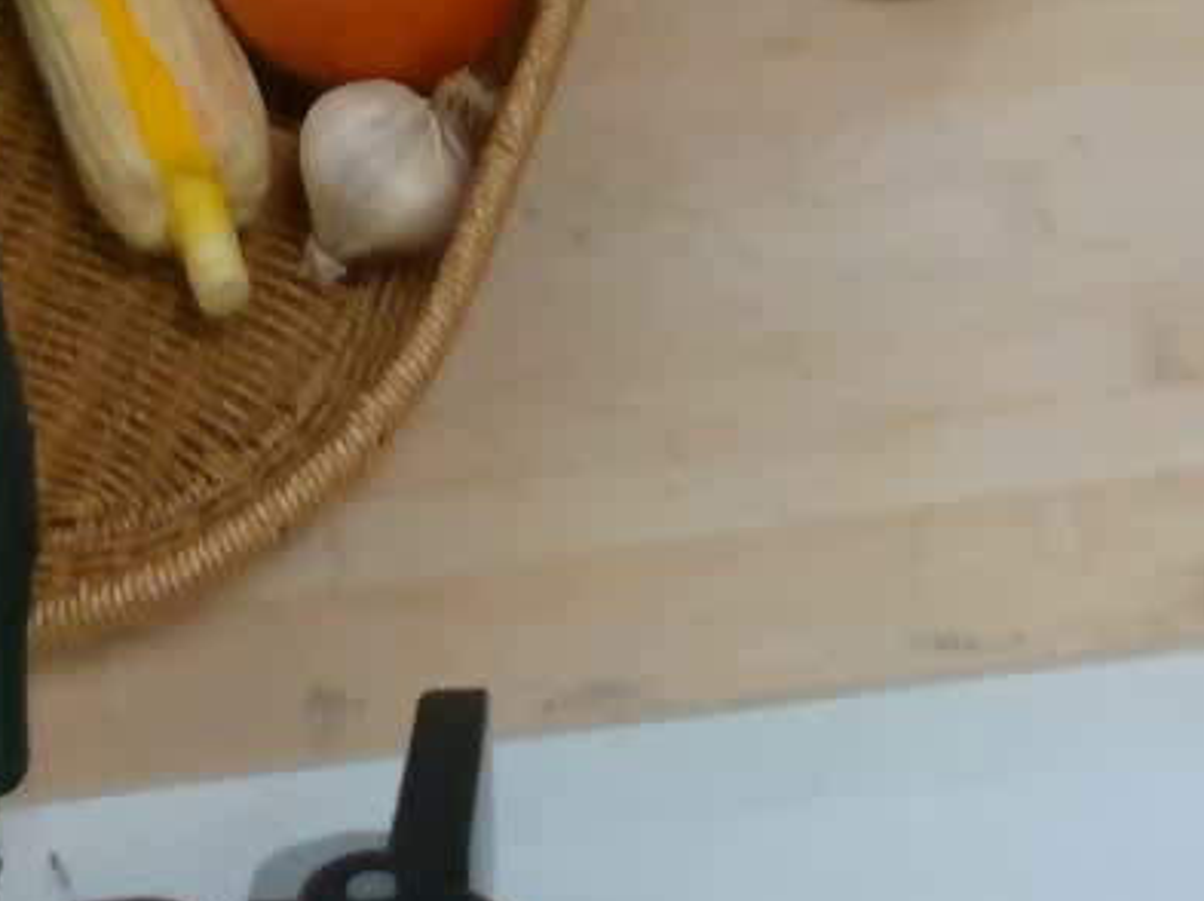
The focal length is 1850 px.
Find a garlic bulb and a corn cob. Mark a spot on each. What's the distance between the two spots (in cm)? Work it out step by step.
Garlic bulb: pixel (384, 157), depth ≈ 48.3 cm
Corn cob: pixel (151, 84), depth ≈ 49.1 cm
Offset in the image plane ≈ 6.5 cm
Depth offset = 49.1 − 48.3 = 0.8 cm
Distance = √(offset in the image plane² + depth offset²) = √(6.5² + 0.8²) = 6.5 cm
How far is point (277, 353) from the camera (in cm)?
51.9
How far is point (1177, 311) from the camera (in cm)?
51.3
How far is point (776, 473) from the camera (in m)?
0.505
